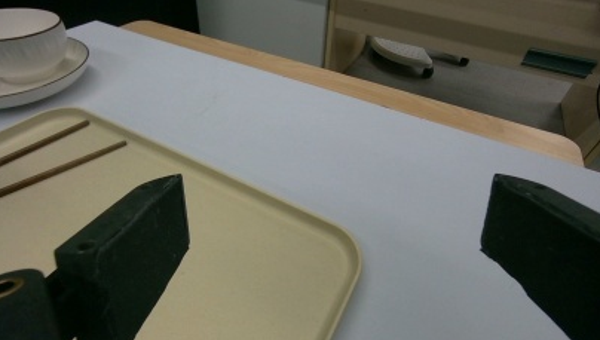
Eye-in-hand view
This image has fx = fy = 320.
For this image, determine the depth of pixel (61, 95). 39.8 centimetres
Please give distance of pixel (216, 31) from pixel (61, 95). 138.3 centimetres
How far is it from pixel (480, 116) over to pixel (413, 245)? 26.9 centimetres
